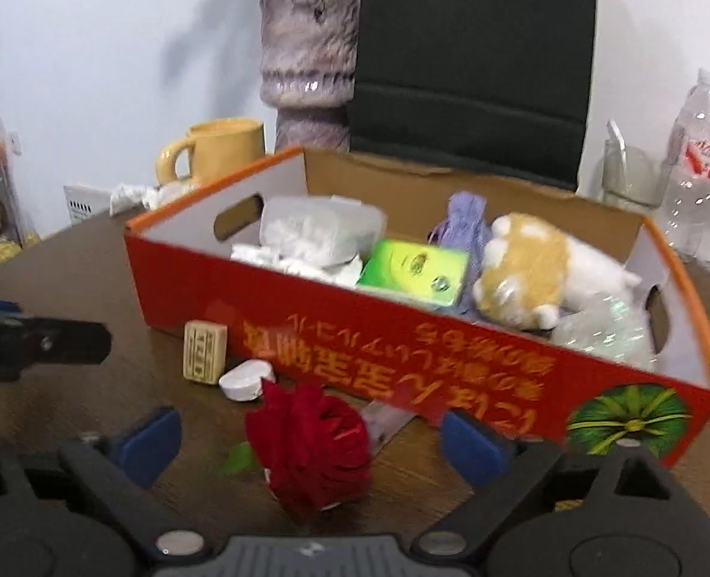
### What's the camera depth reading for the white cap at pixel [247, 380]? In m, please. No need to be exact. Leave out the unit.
0.22

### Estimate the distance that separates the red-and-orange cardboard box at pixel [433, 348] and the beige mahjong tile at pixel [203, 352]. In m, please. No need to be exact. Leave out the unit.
0.12

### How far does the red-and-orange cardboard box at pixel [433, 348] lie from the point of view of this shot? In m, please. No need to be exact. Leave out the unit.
0.19

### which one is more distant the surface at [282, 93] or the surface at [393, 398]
surface at [282, 93]

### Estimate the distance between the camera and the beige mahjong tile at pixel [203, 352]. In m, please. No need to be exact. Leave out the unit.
0.23

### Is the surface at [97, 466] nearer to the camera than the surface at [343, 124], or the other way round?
surface at [97, 466]

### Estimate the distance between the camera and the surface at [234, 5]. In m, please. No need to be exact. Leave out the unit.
0.61

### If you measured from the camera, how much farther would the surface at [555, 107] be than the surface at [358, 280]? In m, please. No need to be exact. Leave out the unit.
0.08

